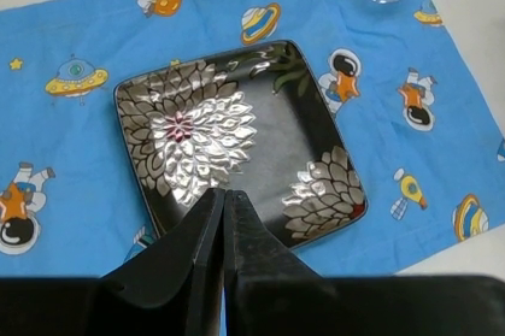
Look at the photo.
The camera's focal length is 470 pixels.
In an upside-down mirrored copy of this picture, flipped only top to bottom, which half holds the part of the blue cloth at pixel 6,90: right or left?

Left

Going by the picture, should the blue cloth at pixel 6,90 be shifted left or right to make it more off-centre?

Left

